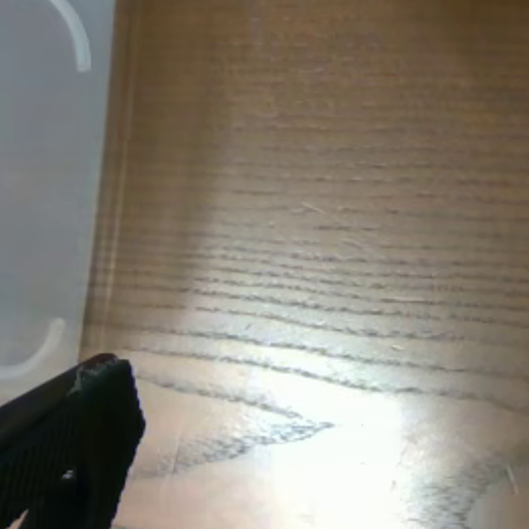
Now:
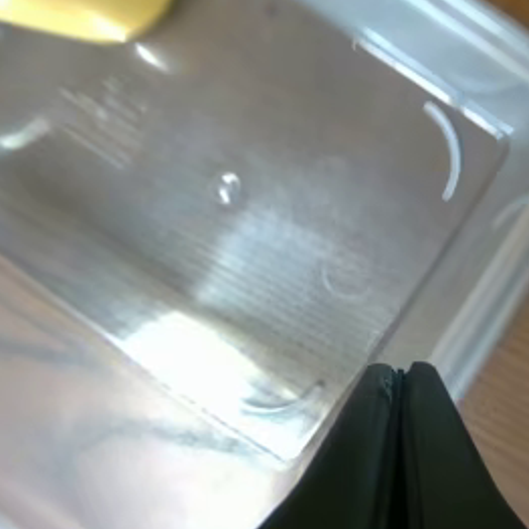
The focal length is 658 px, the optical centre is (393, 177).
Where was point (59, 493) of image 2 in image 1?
out of view
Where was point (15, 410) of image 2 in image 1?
out of view
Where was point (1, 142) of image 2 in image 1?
out of view
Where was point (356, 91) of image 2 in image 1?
out of view
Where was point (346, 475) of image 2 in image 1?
on the gripper
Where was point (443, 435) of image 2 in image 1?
on the gripper
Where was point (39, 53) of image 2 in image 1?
out of view
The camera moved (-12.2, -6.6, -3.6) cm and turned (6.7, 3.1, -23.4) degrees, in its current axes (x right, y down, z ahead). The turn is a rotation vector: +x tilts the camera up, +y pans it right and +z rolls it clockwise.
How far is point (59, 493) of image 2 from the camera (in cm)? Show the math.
In image 1: out of view, so can't triangulate
Depth by eye ≈ 27.1 cm
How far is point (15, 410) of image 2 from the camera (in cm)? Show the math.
In image 1: out of view, so can't triangulate
Depth by eye ≈ 27.3 cm
